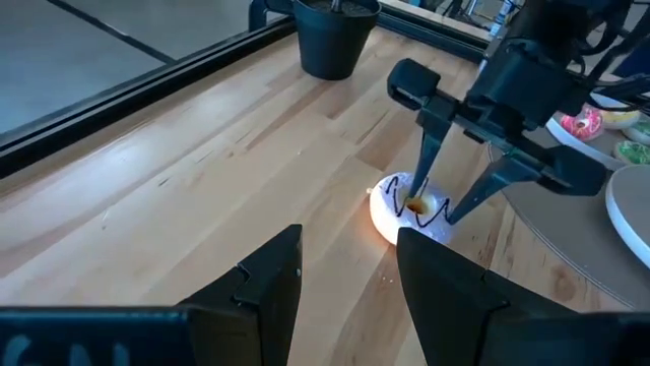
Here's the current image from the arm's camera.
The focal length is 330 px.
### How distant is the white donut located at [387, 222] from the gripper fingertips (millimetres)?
196 mm

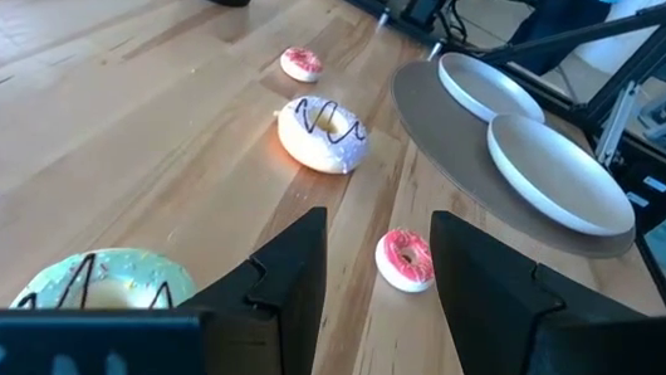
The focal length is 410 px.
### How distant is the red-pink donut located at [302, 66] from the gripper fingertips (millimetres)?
386 mm

